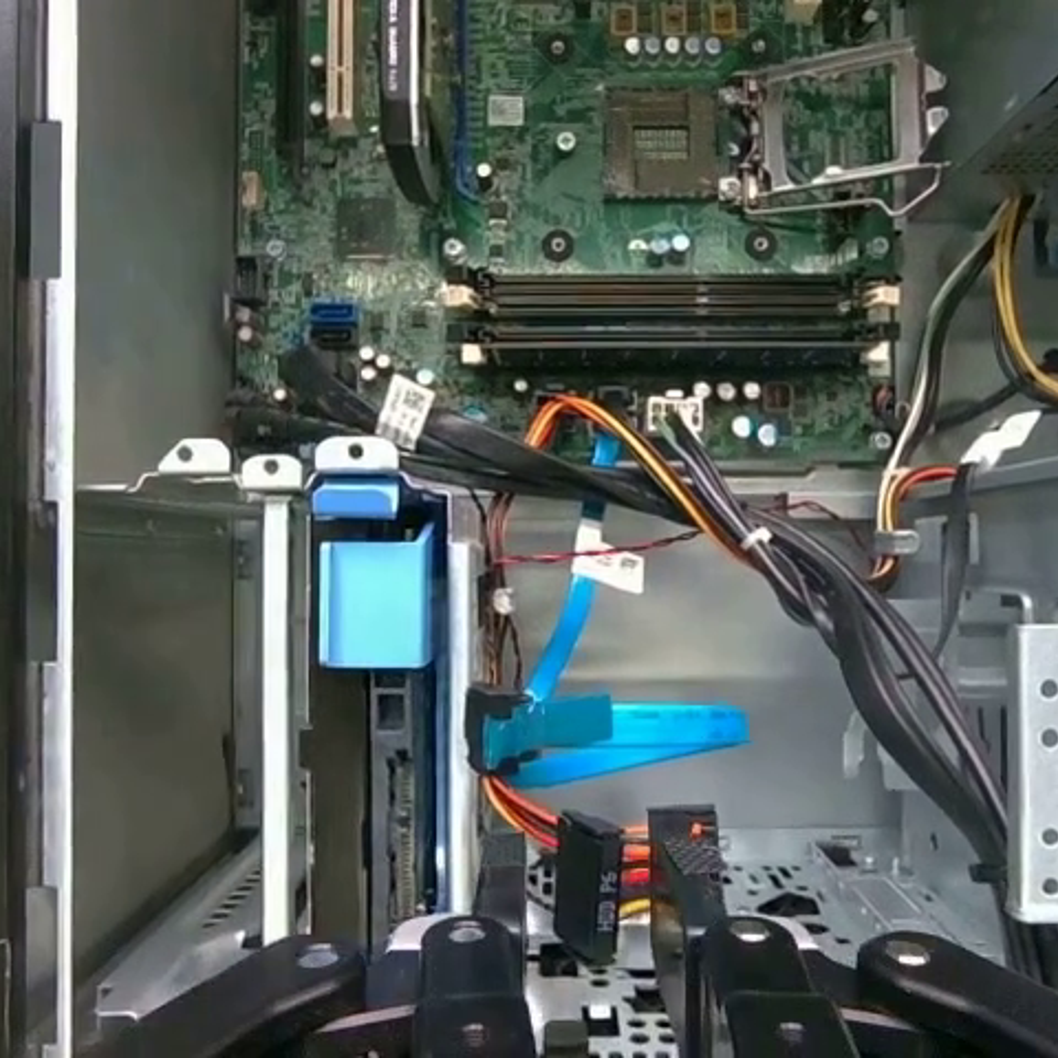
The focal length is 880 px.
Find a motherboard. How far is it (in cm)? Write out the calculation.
Pixel: (486, 186)
Edges: (239, 234), (895, 234)
Size in pixels = 895 - 239 = 656 px
Actual size ≈ 24.5 cm
Depth = focal length × actual size / size in pixels = 880 × 24.5 / 656 = 32.9 cm
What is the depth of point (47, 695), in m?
0.173
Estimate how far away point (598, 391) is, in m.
0.302
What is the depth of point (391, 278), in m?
0.326
